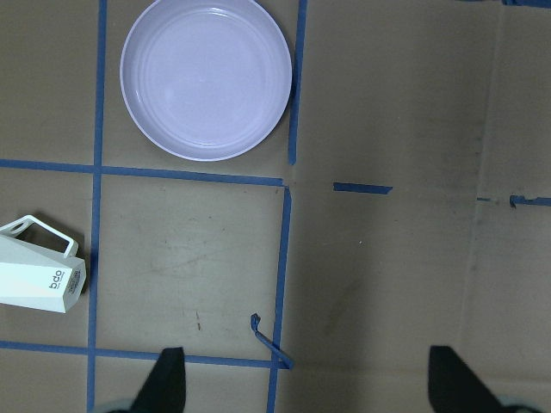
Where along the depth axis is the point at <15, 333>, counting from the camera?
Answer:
about 51.9 cm
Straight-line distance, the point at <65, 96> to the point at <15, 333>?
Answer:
about 31.4 cm
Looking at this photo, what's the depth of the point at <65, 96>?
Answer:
about 48.8 cm
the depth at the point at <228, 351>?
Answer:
about 52.2 cm
